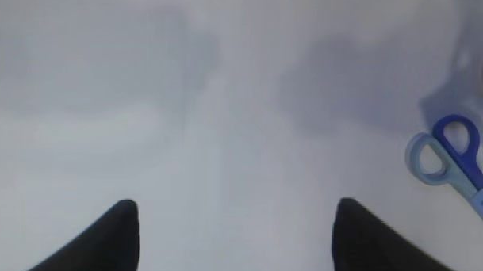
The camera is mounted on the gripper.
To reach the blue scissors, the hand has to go right.
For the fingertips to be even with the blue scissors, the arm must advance 13 centimeters.
